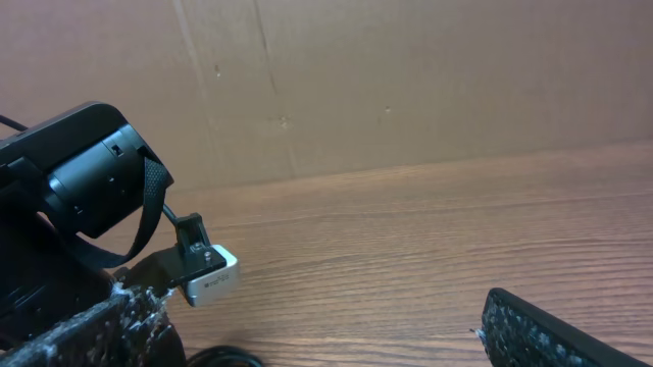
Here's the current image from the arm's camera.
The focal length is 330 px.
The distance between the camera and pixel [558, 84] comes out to 53.4 centimetres.
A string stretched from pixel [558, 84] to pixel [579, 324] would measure 41.7 centimetres.
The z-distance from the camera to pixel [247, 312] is 35.6 centimetres.
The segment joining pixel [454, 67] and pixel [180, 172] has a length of 56.6 centimetres.
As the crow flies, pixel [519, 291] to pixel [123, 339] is 34.1 centimetres.
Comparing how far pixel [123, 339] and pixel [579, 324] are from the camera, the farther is pixel [579, 324].
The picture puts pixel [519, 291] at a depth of 31.5 centimetres.
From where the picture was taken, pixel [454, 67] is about 54.6 centimetres away.
